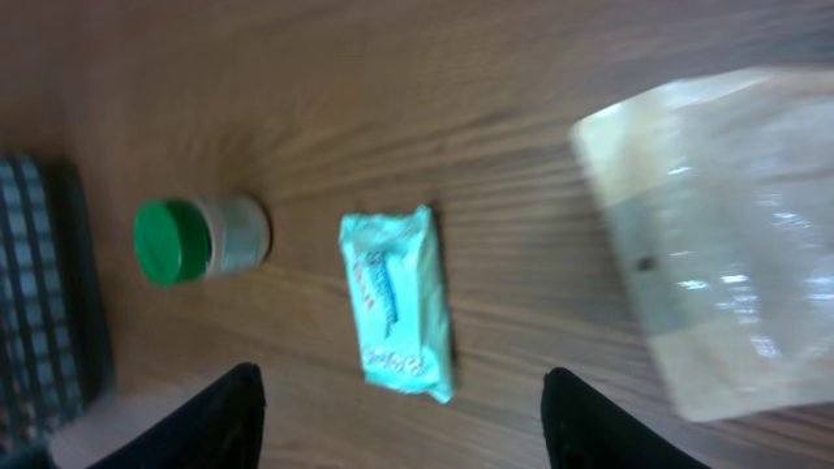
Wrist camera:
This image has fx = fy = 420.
**Question:** Within the frame, could more equal-width items be lined up side by side to the right of the green-lidded jar @ (x=201, y=239) than to its left?
1: yes
2: no
**Answer:** 1

**Question:** If a detector's box slid from the wipes packet @ (x=388, y=242) onto the green-lidded jar @ (x=201, y=239) by mistake, did it slide left or right?
1: left
2: right
**Answer:** 1

